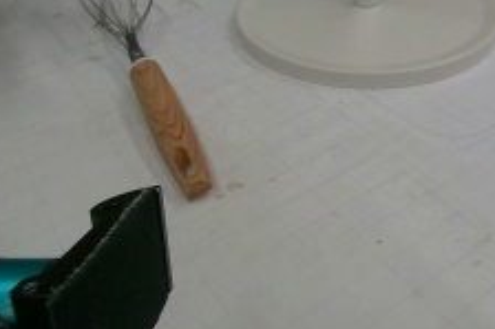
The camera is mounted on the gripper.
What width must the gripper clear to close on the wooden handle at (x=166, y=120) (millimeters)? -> 22
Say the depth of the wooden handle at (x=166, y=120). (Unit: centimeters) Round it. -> 27
